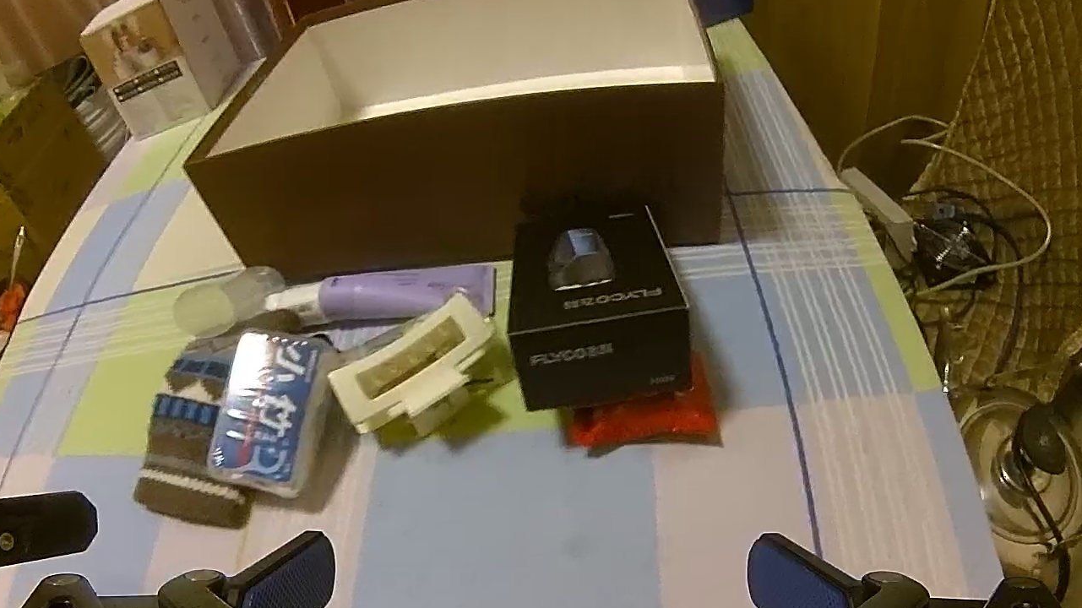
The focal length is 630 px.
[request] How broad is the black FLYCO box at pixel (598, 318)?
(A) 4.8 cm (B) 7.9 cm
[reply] (B)
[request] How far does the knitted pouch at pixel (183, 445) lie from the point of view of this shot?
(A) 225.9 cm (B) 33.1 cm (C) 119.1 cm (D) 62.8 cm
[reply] (B)
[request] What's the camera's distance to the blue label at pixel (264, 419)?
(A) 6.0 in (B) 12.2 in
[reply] (B)
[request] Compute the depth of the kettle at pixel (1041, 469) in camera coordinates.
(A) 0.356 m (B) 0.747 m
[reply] (A)
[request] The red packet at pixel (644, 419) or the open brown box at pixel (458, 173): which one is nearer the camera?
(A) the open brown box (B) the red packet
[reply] (B)
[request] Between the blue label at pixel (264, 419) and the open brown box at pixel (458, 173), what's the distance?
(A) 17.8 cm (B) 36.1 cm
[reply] (A)
